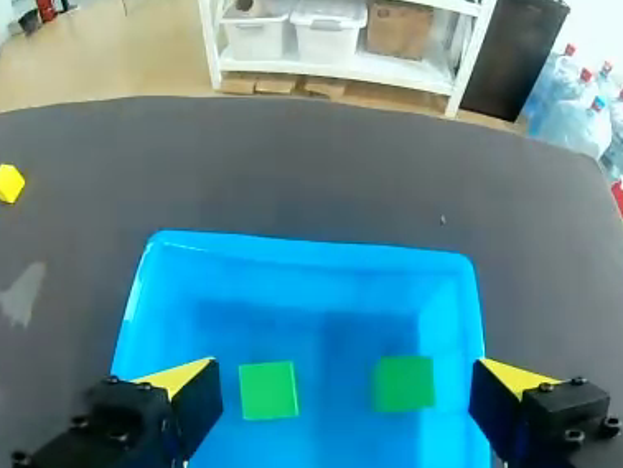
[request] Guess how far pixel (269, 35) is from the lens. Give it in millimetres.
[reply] 1244 millimetres.
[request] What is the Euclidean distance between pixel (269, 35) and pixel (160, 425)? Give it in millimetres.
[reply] 1453 millimetres.
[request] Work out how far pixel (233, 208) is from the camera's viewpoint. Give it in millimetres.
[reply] 271 millimetres.
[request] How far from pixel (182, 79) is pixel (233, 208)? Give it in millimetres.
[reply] 1633 millimetres.
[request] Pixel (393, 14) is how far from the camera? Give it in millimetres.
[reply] 1193 millimetres.
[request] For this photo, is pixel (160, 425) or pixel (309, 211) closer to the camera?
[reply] Pixel (160, 425).
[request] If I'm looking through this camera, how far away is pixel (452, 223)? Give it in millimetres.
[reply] 261 millimetres.
